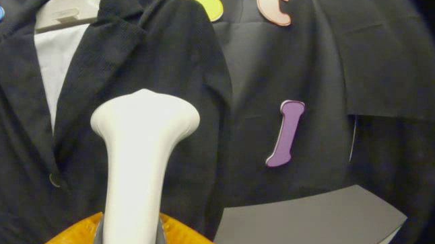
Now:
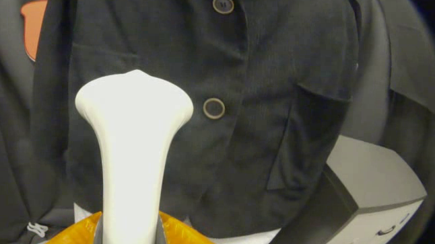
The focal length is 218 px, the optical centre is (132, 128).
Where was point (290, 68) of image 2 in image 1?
hidden
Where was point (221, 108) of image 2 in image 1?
out of view
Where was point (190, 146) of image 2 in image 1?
out of view
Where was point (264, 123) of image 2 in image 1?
out of view
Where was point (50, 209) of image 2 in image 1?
out of view
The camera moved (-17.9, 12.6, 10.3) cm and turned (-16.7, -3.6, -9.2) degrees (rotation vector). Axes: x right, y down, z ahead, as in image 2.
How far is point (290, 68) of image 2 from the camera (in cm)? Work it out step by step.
Same point in image 1: hidden, so can't triangulate
Estimated depth ≈ 17.6 cm
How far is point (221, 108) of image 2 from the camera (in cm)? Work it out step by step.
Same point in image 1: out of view, so can't triangulate
Estimated depth ≈ 19.9 cm
